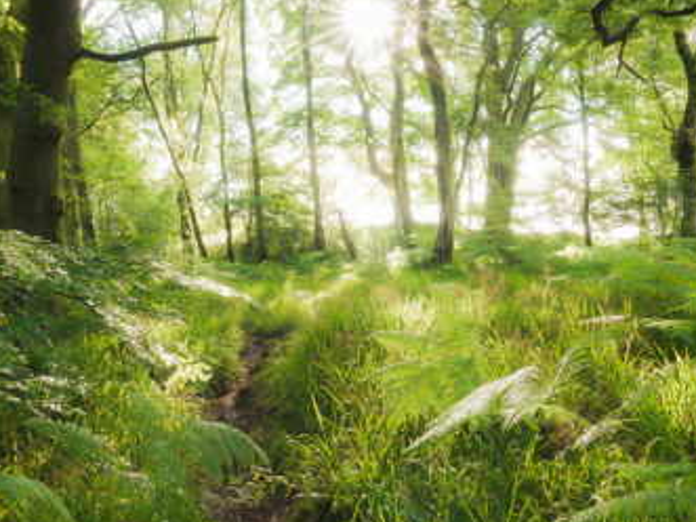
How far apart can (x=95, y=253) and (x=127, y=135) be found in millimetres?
12670

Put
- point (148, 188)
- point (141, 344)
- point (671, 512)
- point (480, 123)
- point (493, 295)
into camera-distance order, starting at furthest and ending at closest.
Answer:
point (148, 188)
point (480, 123)
point (493, 295)
point (141, 344)
point (671, 512)

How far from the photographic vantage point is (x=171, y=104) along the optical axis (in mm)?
16530

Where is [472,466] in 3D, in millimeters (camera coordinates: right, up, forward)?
(623, -987, 2400)

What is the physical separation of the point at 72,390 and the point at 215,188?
14.0 m

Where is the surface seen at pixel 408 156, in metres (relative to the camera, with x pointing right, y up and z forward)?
(2.38, 3.72, 18.07)

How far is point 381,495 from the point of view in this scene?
2449mm

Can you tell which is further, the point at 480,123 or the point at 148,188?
the point at 148,188

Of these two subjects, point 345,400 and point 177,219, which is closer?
point 345,400

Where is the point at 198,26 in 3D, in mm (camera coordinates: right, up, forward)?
(-4508, 7402, 16566)

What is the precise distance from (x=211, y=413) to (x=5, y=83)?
4.17 m

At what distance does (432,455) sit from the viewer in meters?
2.58

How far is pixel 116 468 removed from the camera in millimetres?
2237

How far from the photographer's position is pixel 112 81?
289 inches

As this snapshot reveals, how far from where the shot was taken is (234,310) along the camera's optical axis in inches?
280

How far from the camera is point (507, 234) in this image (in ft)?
29.1

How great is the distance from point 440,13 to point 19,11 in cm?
804

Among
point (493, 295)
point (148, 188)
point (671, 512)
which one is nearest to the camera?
point (671, 512)

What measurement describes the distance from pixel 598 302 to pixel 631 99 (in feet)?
30.9

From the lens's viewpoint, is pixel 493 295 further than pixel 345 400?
Yes

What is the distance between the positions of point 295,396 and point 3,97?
13.8 feet

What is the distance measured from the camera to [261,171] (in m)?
15.4

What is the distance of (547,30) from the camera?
10.8m
